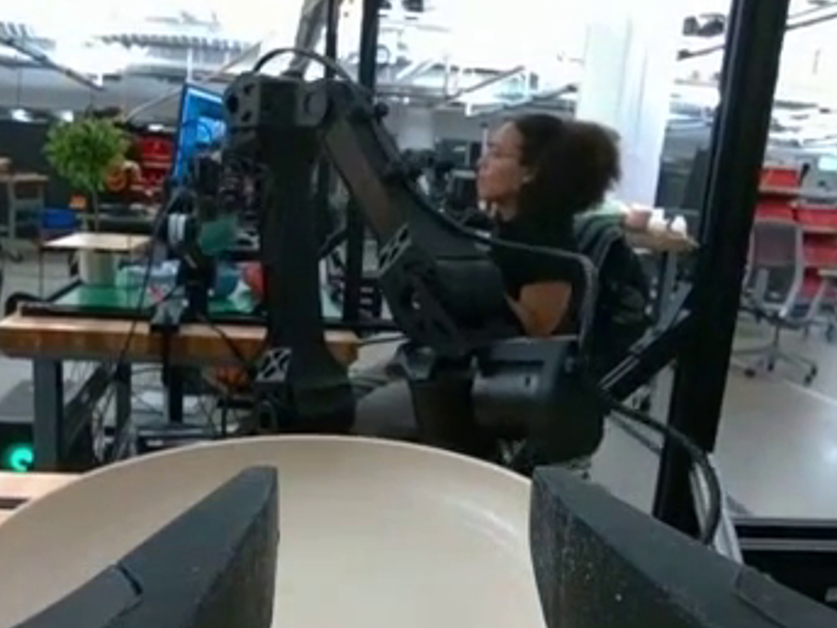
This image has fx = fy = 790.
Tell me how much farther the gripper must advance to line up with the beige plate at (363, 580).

6.0 inches

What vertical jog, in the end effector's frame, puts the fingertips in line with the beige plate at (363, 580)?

4.7 inches down

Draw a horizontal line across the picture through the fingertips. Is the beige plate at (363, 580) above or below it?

below

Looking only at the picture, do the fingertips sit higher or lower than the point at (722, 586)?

higher

